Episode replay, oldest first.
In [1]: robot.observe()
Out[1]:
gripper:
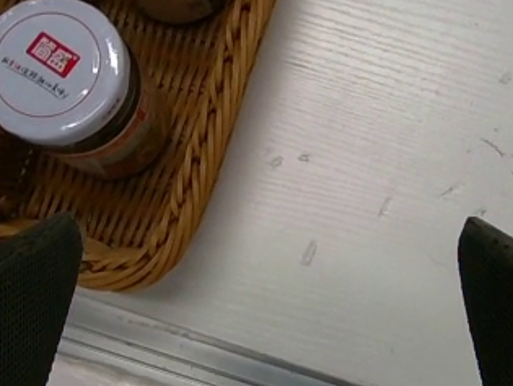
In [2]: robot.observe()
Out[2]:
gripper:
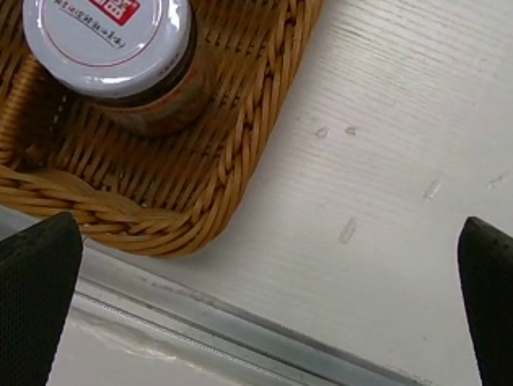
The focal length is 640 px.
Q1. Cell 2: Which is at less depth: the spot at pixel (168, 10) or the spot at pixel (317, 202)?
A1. spot at pixel (168, 10)

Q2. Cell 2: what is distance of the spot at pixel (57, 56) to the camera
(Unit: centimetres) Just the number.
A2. 23.5

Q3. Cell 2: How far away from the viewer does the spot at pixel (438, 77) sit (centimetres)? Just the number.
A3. 32.7

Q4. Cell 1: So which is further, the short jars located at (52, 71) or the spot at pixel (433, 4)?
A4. spot at pixel (433, 4)

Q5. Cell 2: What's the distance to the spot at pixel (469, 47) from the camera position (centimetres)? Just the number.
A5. 32.6

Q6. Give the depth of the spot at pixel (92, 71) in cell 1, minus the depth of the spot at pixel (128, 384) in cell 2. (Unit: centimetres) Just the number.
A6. -7.4

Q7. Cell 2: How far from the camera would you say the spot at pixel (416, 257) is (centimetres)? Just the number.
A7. 32.6

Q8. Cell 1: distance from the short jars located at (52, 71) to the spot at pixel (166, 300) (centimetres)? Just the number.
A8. 14.4

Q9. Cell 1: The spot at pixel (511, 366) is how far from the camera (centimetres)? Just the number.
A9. 11.2

